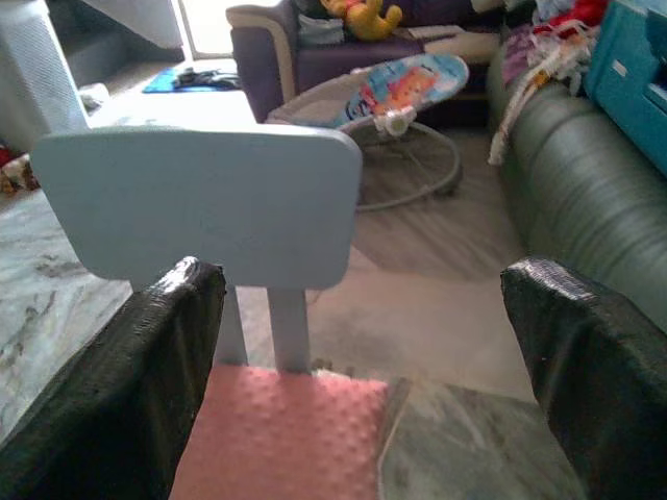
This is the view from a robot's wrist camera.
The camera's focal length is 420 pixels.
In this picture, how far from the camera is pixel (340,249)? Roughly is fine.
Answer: ~46 centimetres.
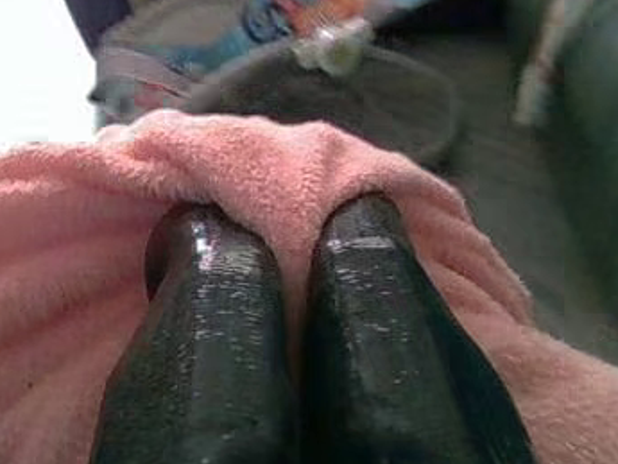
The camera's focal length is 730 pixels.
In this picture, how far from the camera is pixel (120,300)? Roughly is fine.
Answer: ~10 centimetres.
